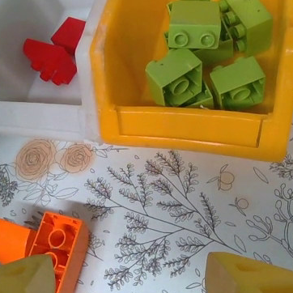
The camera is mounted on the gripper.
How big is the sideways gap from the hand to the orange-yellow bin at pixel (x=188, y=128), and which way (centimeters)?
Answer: 3.9 centimeters to the right
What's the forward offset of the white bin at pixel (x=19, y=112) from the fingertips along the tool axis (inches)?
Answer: roughly 6.6 inches
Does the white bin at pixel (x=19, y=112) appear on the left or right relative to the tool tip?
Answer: left
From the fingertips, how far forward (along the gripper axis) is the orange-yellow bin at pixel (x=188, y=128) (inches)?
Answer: roughly 4.5 inches
